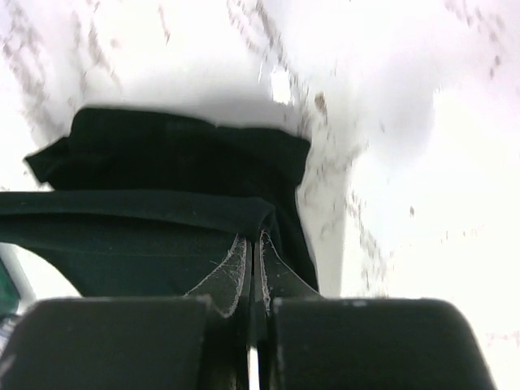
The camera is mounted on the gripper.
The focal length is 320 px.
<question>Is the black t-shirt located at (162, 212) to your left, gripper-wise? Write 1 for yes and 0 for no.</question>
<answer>1</answer>
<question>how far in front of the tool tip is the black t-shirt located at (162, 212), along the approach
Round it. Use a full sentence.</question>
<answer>Measured along the approach axis, the fingertips are short of the black t-shirt located at (162, 212) by 3 cm.</answer>
